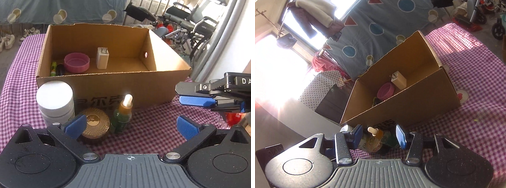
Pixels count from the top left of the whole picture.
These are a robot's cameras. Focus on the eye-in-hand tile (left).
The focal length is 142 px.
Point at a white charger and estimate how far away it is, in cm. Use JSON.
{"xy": [103, 58], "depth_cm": 34.2}
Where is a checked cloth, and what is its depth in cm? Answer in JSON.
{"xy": [150, 128], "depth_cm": 28.3}
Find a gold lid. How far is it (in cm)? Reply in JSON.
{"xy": [94, 124], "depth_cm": 21.2}
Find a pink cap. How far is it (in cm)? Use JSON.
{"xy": [77, 62], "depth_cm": 34.2}
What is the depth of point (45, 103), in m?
0.146
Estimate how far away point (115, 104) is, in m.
0.266
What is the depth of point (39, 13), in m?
1.072
